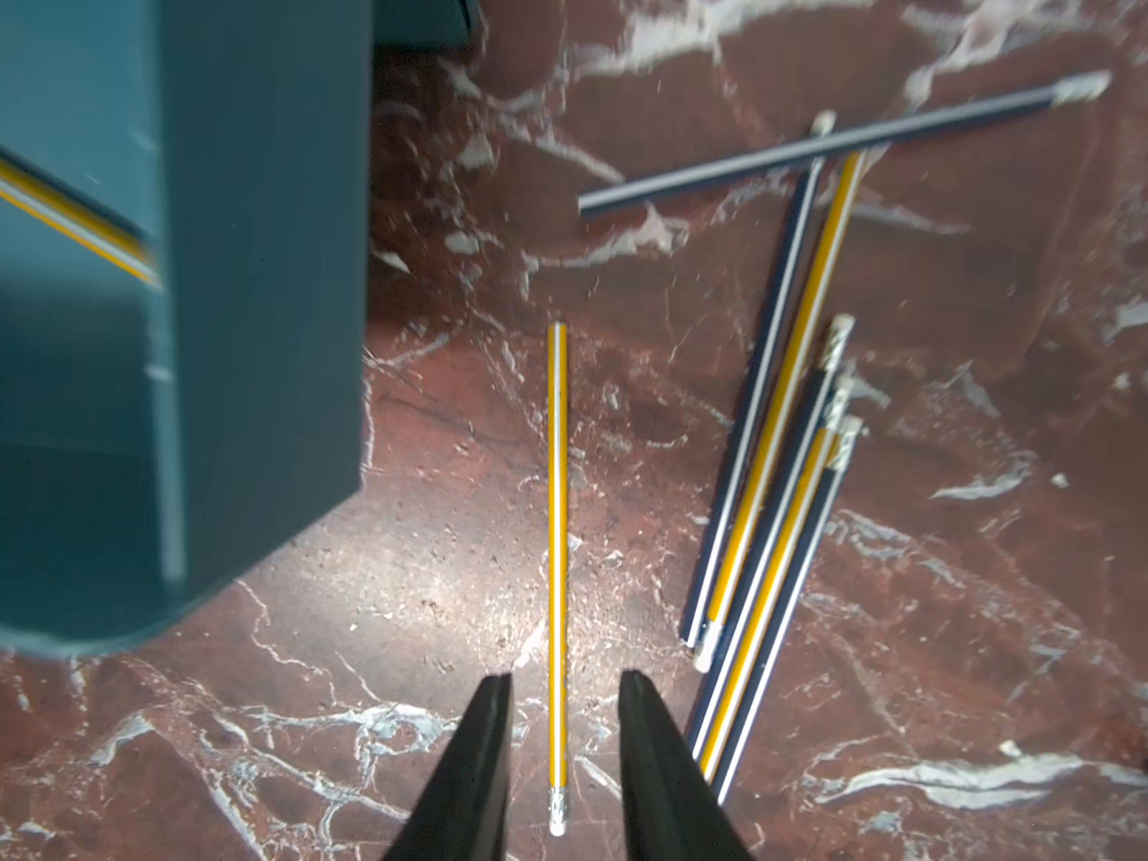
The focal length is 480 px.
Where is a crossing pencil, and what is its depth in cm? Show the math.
Location: (841, 144)
Endpoints: (578, 202), (1109, 81)
Apparent size = sqrt((1109 - 578)**2 + (202 - 81)**2) = 545 px
True size ~ 19.4 cm
Depth = focal length * true size / apparent size = 480 * 19.4 / 545 = 17.1 cm
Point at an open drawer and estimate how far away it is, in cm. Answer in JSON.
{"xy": [260, 299], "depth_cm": 7.5}
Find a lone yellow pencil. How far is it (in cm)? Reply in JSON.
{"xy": [558, 558], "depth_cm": 19.0}
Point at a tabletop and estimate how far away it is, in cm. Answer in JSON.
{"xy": [930, 597], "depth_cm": 18.8}
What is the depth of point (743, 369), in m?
0.185
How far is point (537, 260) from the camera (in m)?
0.185
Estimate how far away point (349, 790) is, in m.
0.202
